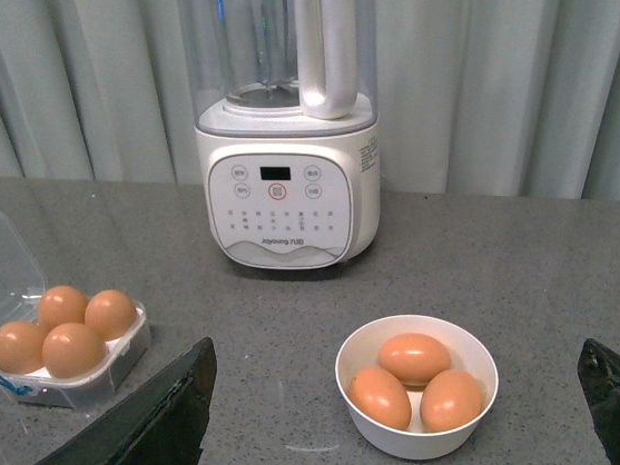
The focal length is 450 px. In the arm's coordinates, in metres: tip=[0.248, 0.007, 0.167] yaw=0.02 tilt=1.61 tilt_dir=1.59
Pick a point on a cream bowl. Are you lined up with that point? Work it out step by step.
Cream bowl: at (417, 435)
Going straight down, the gripper lands: below the image
Gap right in the image ≈ 0.030 m
Gap up in the image ≈ 0.118 m
Image right, in the arm's axes = (cos(yaw), sin(yaw)) = (cos(0.02), sin(0.02)) = (1.000, 0.020)
Image up, in the arm's axes = (-sin(yaw), cos(yaw)) = (-0.020, 1.000)
Move = gap right × image right + gap up × image up = 0.030 × (1.000, 0.020) + 0.118 × (-0.020, 1.000) = (0.028, 0.119) m
Goal = tip + move = (0.248, 0.007) + (0.028, 0.119) = (0.276, 0.126) m
Distance to move = √(0.028² + 0.119²) = 0.122 m
Lined up (within 0.02 m)? 0.122 ≥ 0.02, so no
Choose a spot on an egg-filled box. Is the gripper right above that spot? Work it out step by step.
Egg-filled box: at (74, 363)
Going straight down, the gripper lands: below the image
Gap right in the image ≈ -0.227 m
Gap up in the image ≈ 0.182 m
Image right, in the arm's axes = (cos(yaw), sin(yaw)) = (cos(0.02), sin(0.02)) = (1.000, 0.020)
Image up, in the arm's axes = (-sin(yaw), cos(yaw)) = (-0.020, 1.000)
Move = gap right × image right + gap up × image up = -0.227 × (1.000, 0.020) + 0.182 × (-0.020, 1.000) = (-0.231, 0.177) m
Goal = tip + move = (0.248, 0.007) + (-0.231, 0.177) = (0.017, 0.184) m
Distance to move = √((-0.231)² + 0.177²) = 0.291 m
Lined up (within 0.02 m)? 0.291 ≥ 0.02, so no
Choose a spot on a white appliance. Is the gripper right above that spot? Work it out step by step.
White appliance: at (287, 189)
Going straight down, the gripper lands: below the image
Gap right in the image ≈ -0.074 m
Gap up in the image ≈ 0.341 m
Image right, in the arm's axes = (cos(yaw), sin(yaw)) = (cos(0.02), sin(0.02)) = (1.000, 0.020)
Image up, in the arm's axes = (-sin(yaw), cos(yaw)) = (-0.020, 1.000)
Move = gap right × image right + gap up × image up = -0.074 × (1.000, 0.020) + 0.341 × (-0.020, 1.000) = (-0.081, 0.340) m
Goal = tip + move = (0.248, 0.007) + (-0.081, 0.340) = (0.167, 0.347) m
Distance to move = √((-0.081)² + 0.340²) = 0.350 m
Lined up (within 0.02 m)? 0.350 ≥ 0.02, so no
